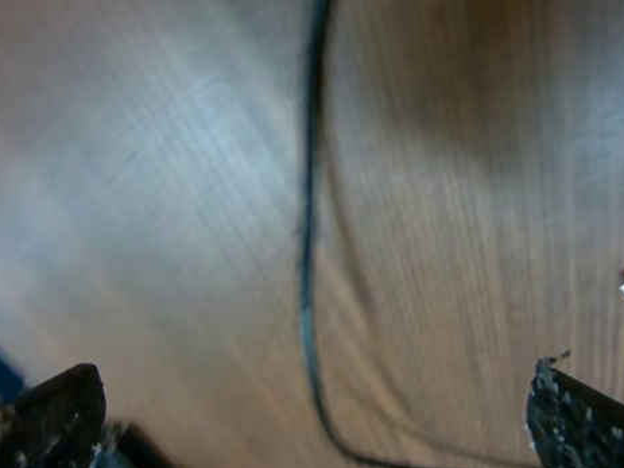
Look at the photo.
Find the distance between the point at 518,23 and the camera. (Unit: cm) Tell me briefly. Maybe 10.6cm.
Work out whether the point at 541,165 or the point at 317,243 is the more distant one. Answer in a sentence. It's the point at 317,243.
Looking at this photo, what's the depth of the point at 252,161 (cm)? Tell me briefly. Looks like 15.2cm.
